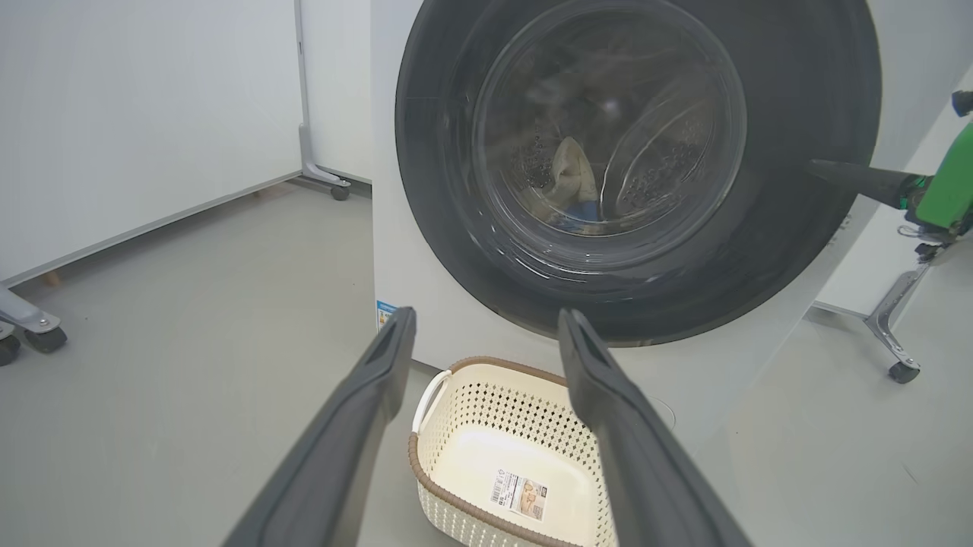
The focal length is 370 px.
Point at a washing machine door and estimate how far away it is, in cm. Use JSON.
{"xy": [432, 191], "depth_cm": 49.2}
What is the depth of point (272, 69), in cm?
116.3
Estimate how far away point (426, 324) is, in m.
0.66
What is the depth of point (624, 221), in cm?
50.0
